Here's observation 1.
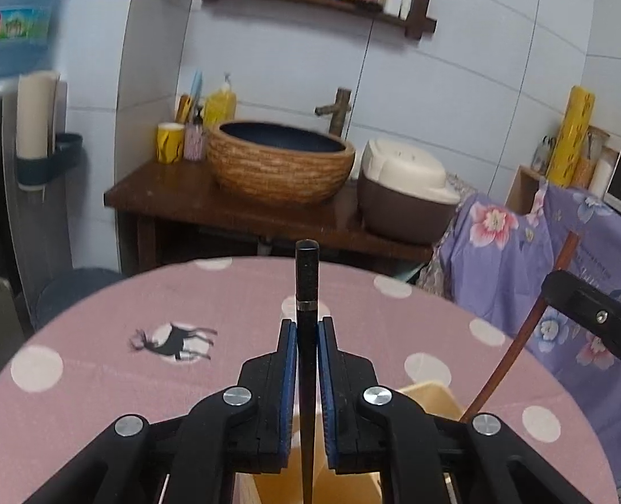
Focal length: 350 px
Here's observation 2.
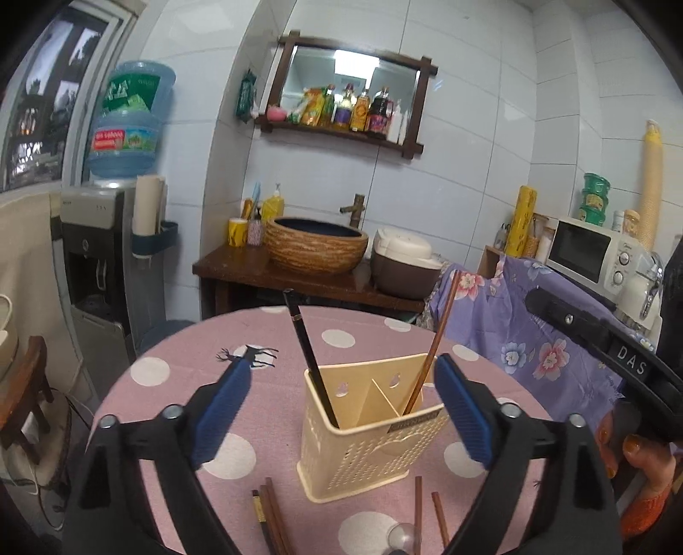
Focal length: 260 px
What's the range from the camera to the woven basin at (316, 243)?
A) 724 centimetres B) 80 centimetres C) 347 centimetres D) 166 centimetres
B) 80 centimetres
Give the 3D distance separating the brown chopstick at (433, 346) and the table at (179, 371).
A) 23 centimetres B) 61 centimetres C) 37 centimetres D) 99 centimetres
C) 37 centimetres
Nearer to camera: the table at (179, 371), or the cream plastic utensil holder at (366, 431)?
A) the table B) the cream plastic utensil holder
B) the cream plastic utensil holder
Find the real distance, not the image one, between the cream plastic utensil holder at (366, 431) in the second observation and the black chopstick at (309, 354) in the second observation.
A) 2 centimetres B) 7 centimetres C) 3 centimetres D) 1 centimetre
B) 7 centimetres
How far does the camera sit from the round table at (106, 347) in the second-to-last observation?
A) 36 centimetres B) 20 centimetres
A) 36 centimetres
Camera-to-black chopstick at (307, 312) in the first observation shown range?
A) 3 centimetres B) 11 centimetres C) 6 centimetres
B) 11 centimetres
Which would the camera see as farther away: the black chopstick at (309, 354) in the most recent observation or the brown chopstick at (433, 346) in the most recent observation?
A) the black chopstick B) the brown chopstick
B) the brown chopstick
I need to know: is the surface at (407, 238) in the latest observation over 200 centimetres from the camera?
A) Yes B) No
B) No
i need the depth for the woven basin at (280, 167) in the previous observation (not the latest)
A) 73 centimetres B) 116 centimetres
A) 73 centimetres
